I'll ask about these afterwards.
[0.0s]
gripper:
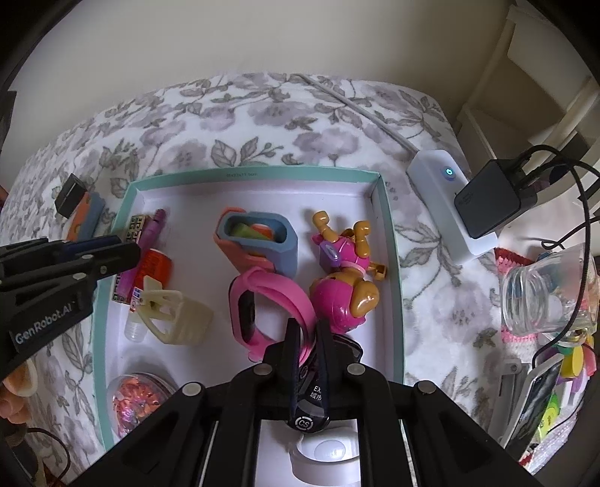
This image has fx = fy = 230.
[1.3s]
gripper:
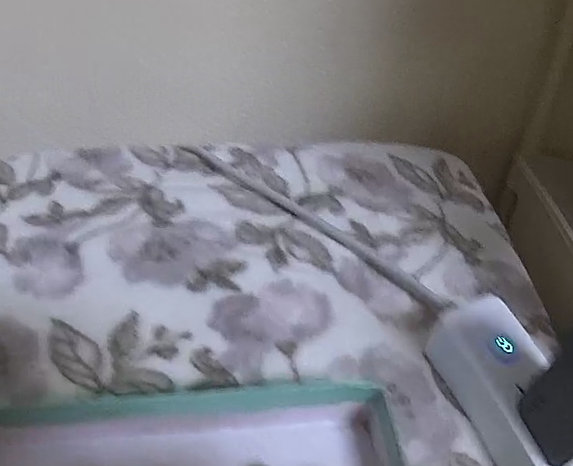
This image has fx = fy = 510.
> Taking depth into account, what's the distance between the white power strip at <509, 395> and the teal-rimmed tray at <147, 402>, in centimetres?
Roughly 17.5 cm in a straight line.
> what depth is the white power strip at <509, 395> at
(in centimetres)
It's 22.7 cm away.
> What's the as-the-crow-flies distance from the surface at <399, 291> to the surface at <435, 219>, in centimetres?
That's roughly 9.1 cm.
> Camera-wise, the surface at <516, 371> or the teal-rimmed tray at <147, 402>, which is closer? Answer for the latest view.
The nearer one is the teal-rimmed tray at <147, 402>.
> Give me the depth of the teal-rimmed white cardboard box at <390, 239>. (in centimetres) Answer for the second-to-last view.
The depth is 15.8 cm.
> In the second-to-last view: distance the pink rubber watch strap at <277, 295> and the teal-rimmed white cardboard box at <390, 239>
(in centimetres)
Looks like 9.3 cm.
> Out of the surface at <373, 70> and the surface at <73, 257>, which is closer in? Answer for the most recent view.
The surface at <73, 257>, I think.
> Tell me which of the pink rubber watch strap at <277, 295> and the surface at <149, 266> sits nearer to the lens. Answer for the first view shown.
The pink rubber watch strap at <277, 295>, I think.
